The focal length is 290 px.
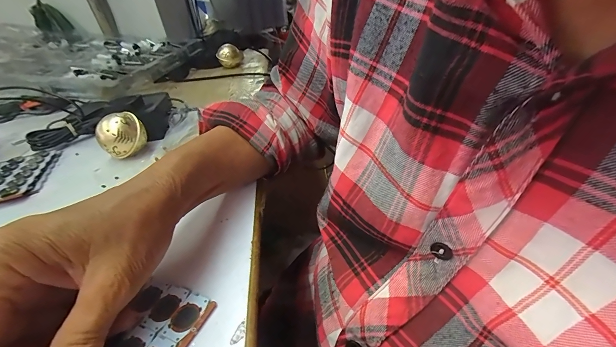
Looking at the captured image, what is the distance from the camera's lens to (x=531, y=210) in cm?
13.1

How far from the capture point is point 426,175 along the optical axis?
15.3 centimetres

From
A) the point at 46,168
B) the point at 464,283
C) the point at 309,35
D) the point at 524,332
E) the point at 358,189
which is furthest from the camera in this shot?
the point at 46,168

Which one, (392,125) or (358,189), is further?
(358,189)

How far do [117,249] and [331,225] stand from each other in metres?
0.158

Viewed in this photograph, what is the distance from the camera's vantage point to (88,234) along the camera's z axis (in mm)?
150

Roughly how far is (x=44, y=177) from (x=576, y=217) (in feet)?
1.630

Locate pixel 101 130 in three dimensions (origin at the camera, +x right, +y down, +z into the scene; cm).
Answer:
(-25.8, -5.4, 35.9)

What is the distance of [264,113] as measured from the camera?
28.8 centimetres

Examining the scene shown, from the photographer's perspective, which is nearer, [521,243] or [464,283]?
[521,243]

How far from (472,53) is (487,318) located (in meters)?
0.130

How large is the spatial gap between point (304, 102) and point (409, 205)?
7.72 inches

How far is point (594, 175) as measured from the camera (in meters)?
0.113

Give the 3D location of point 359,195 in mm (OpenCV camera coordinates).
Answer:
(36, 16, 203)

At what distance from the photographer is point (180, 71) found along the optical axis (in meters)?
0.677

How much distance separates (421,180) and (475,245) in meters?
0.044

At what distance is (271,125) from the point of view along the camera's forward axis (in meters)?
0.286

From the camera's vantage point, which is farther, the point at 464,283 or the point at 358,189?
the point at 358,189

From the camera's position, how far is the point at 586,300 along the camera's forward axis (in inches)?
4.66

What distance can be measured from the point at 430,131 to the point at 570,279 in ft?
0.287

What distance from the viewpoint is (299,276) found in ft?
1.277

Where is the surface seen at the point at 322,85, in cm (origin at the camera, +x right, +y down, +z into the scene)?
(1.5, -9.0, 29.2)

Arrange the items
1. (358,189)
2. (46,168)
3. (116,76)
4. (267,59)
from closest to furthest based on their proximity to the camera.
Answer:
1. (358,189)
2. (46,168)
3. (116,76)
4. (267,59)
